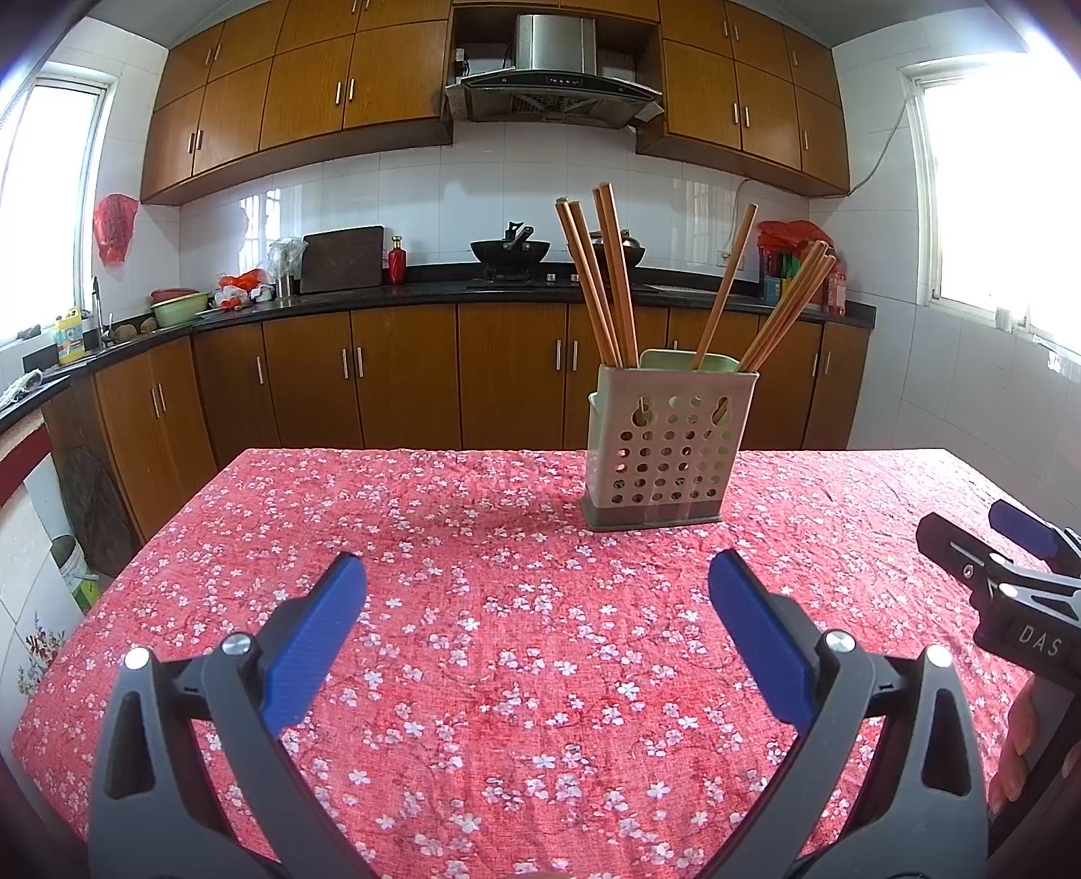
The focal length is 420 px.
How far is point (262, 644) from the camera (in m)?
0.065
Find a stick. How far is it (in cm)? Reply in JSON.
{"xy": [575, 248], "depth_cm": 23.2}
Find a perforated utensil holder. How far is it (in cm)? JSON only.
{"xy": [666, 422], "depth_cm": 31.2}
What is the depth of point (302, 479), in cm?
40.4
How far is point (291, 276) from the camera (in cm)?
162.5
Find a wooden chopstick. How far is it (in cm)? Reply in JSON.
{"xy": [602, 193], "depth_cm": 20.1}
